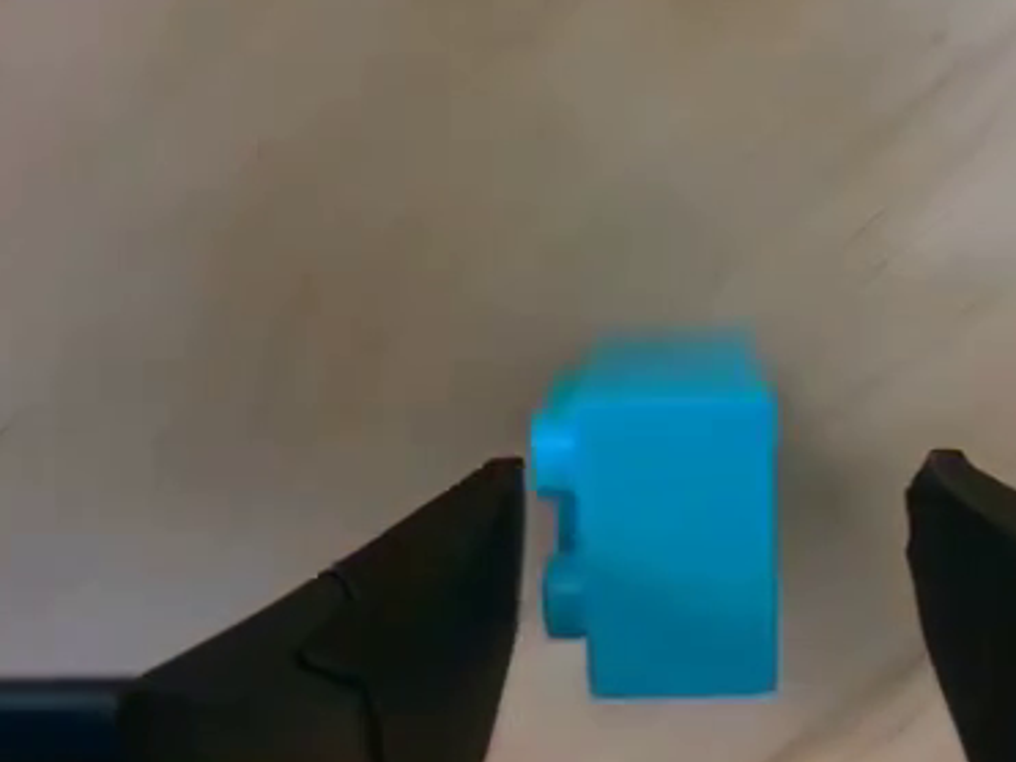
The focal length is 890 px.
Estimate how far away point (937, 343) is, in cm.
11.2
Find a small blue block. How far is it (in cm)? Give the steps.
Position in the image: (658, 418)
Opposite edges: (560, 517), (774, 513)
Size in pixels = sqrt((774 - 560)**2 + (517 - 513)**2) = 214 px
Physical size ~ 2.1 cm
Distance from the camera = focal length * physical size / size in pixels = 890 * 2.1 / 214 = 8.7 cm
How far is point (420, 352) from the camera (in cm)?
11.3
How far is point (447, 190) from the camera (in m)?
0.109
